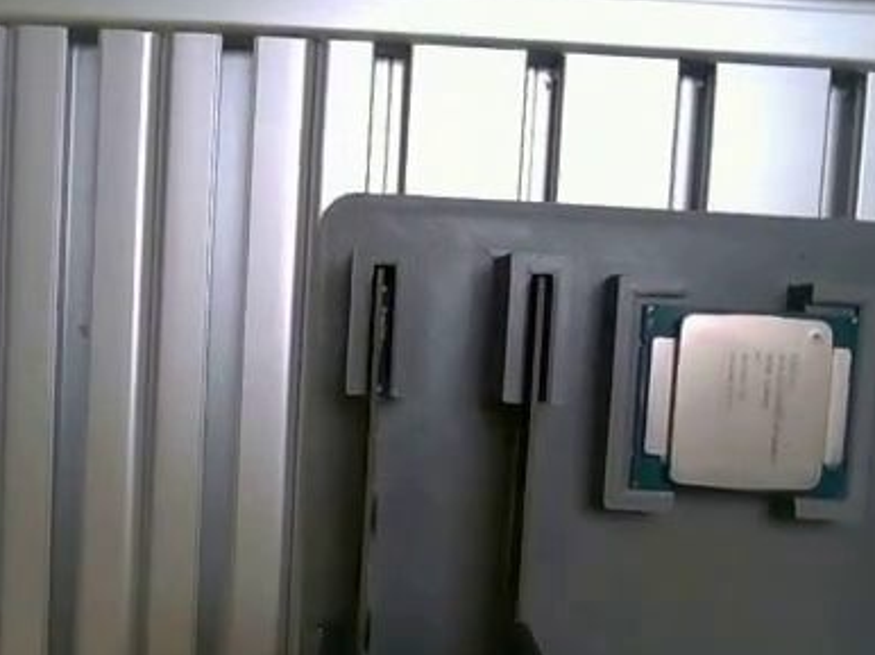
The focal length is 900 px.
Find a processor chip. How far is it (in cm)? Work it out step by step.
Location: (751, 427)
Edge pixels: (745, 488), (762, 317)
Size in pixels = sqrt((762 - 745)^2 + (488 - 317)^2) = 172 px
Real size: about 4.2 cm
Depth = focal length * real size / size in pixels = 900 * 4.2 / 172 = 22.0 cm
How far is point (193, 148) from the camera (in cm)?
23.6
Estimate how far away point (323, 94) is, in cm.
23.5
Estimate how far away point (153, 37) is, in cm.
23.4
